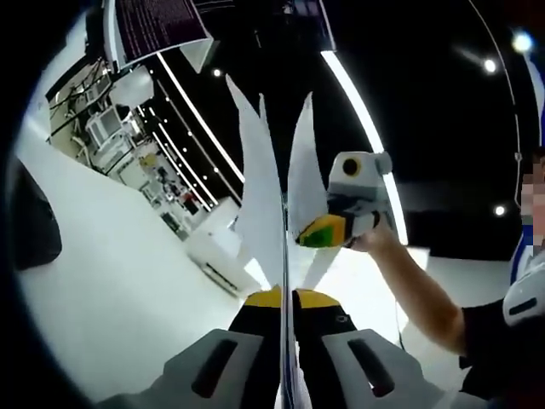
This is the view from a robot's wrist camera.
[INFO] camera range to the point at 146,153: 463.1cm
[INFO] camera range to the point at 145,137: 466.4cm
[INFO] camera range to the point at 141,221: 38.9cm
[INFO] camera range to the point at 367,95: 160.8cm
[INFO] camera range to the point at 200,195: 593.4cm
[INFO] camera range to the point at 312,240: 16.2cm
